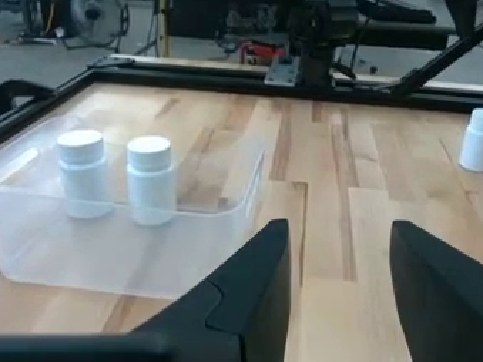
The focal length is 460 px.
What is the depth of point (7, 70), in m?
2.690
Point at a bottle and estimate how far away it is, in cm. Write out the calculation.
Pixel: (148, 154)
Edges: (128, 182), (174, 179)
Span in pixels = sqrt((174 - 128)**2 + (182 - 179)**2) = 46 px
Physical span ~ 3.3 cm
Distance from the camera = focal length * physical span / span in pixels = 460 * 3.3 / 46 = 33.0 cm
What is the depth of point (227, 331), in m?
0.058
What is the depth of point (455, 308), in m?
0.071
